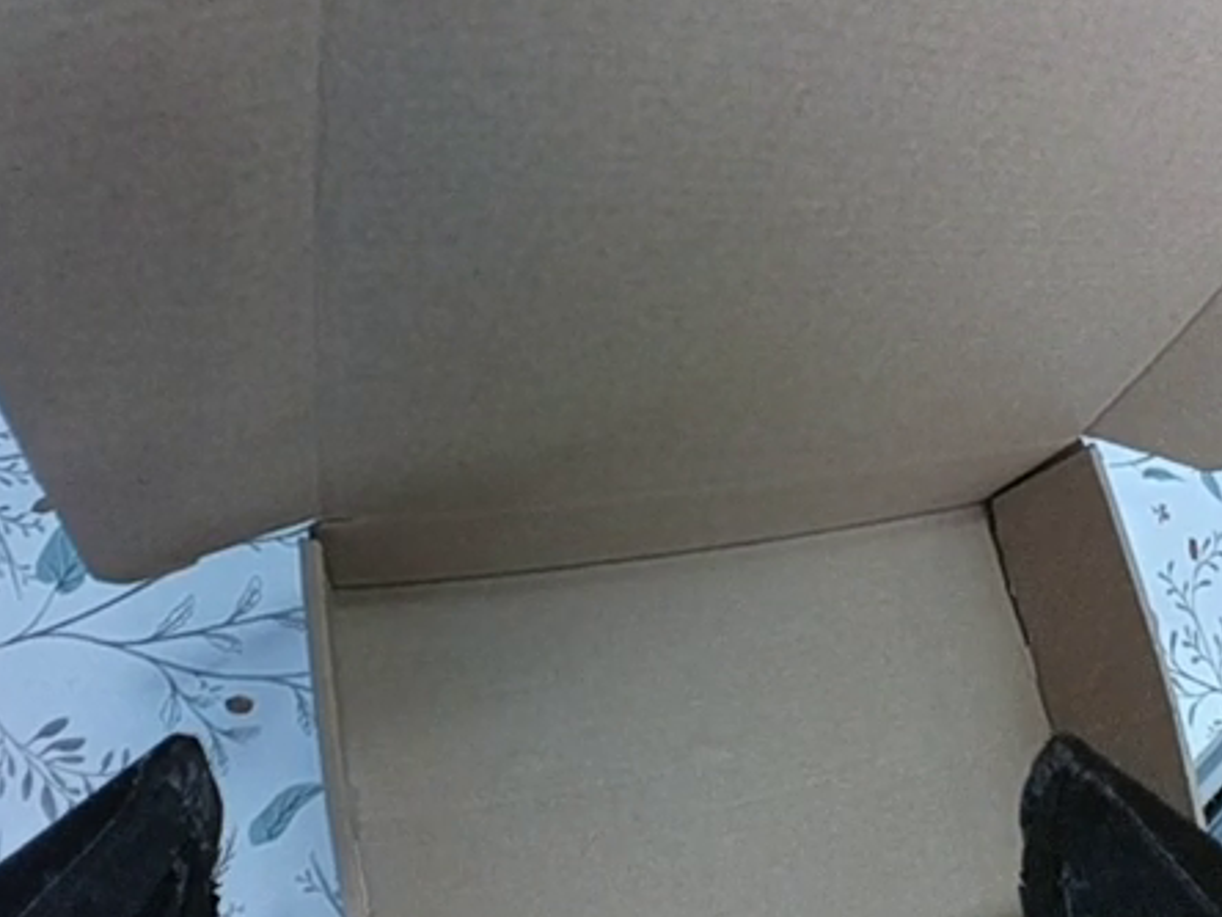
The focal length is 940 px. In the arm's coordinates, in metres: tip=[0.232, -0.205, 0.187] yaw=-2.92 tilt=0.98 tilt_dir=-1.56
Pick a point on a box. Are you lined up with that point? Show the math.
Box: pixel (617, 150)
Going straight down, the gripper lands at: (434, 800)
Error right in the picture ≈ 0.000 m
Error up in the picture ≈ 0.090 m
Picture right, in the arm's axes = (cos(yaw), sin(yaw)) = (cos(-2.92), sin(-2.92)) = (-0.976, -0.220)
Picture up, in the arm's axes = (-sin(yaw), cos(yaw)) = (0.220, -0.976)
Move = error right × picture right + error up × picture up = 0.000 × (-0.976, -0.220) + 0.090 × (0.220, -0.976) = (0.020, -0.088) m
Goal = tip + move = (0.232, -0.205) + (0.020, -0.088) = (0.252, -0.293) m
Distance to move = √(0.020² + (-0.088)²) = 0.090 m
Lined up (within 0.02 m)? 0.090 ≥ 0.02, so no
